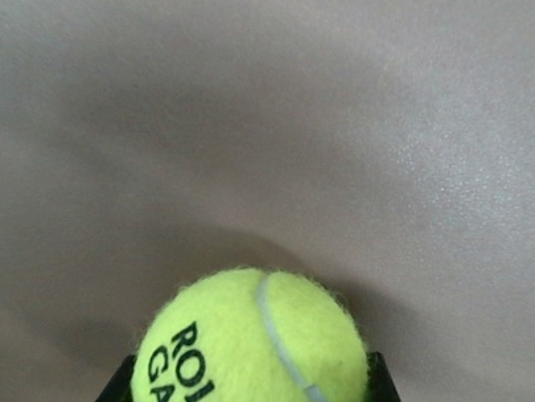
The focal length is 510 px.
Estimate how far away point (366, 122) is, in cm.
16.2
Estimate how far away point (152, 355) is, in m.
0.12
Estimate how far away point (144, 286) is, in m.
0.17
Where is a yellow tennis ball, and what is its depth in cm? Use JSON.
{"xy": [249, 384], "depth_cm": 11.1}
